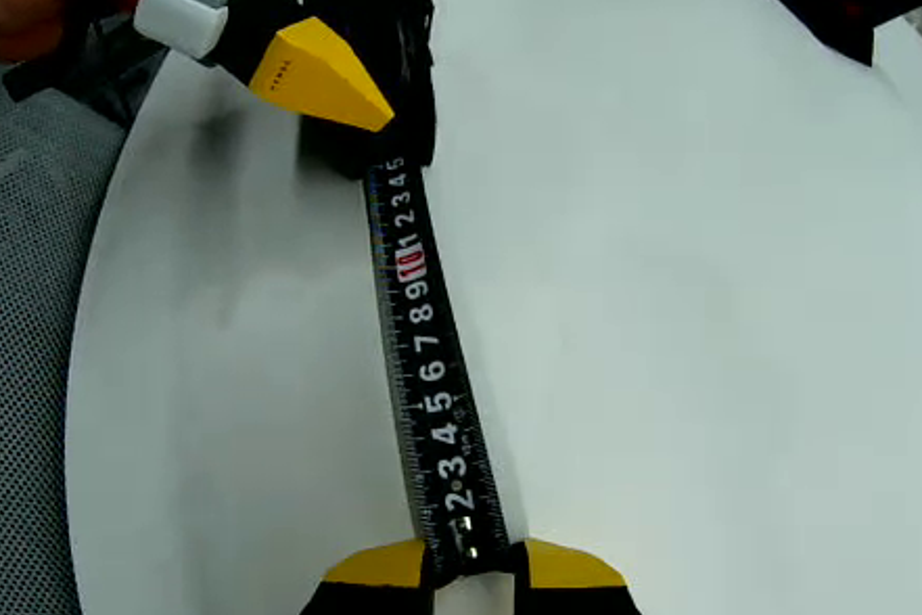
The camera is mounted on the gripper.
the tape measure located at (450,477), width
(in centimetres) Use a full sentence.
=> The real-world width of the tape measure located at (450,477) is close to 2.2 cm.
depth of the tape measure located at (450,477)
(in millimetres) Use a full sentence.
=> In this image, the depth of the tape measure located at (450,477) is roughly 111 mm.
